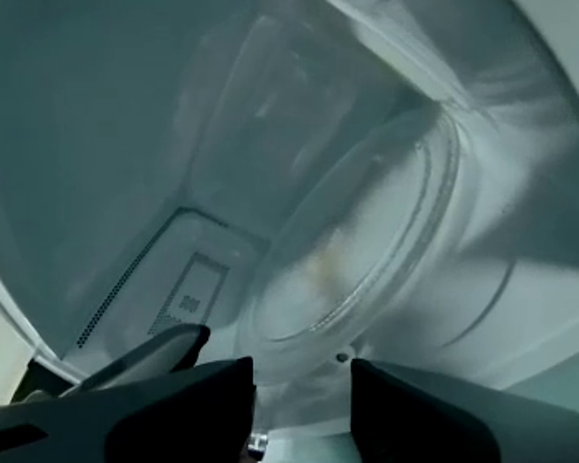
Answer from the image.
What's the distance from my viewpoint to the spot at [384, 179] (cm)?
Approximately 18.8 centimetres
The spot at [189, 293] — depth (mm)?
Approximately 303 millimetres
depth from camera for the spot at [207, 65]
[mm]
Approximately 214 millimetres
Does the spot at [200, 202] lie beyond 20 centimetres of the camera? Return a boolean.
True
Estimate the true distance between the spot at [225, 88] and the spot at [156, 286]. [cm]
Approximately 23.9 centimetres
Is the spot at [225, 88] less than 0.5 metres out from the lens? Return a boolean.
True
